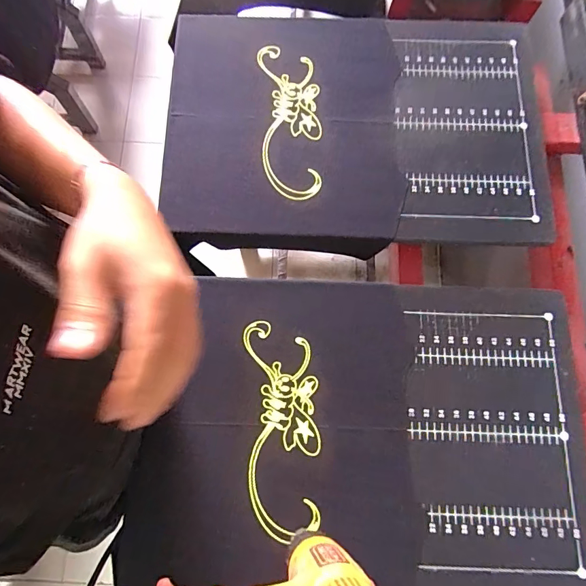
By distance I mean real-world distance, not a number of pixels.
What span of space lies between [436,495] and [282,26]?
2.531 ft

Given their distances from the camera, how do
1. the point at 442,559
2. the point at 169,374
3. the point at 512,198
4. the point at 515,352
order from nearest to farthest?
the point at 169,374, the point at 442,559, the point at 515,352, the point at 512,198

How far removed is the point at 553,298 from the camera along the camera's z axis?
60.2 centimetres

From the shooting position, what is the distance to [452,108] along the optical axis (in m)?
0.673

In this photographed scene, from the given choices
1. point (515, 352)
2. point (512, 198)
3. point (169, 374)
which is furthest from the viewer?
point (512, 198)

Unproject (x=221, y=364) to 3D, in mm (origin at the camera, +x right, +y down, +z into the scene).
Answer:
(-102, 100, 562)

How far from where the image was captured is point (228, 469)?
21.26 inches

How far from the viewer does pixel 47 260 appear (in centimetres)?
30.0

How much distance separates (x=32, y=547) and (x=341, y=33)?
83.9 centimetres

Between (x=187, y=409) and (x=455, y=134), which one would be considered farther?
(x=455, y=134)

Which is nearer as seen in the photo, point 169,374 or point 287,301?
point 169,374

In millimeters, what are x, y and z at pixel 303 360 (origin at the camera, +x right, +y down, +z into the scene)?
(13, 93, 561)

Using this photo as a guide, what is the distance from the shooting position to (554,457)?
1.810ft

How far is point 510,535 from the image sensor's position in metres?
0.532

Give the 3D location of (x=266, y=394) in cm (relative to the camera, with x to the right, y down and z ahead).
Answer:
(-3.8, 13.8, 54.9)

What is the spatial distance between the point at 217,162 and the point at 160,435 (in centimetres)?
41.8

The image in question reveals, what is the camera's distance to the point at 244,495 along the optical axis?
537mm

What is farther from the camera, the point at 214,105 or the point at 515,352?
the point at 214,105

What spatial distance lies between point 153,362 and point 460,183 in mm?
575

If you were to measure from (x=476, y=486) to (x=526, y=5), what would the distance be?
0.918m

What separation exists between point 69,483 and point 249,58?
0.682m

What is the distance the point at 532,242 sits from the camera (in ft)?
2.112

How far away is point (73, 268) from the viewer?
0.228m
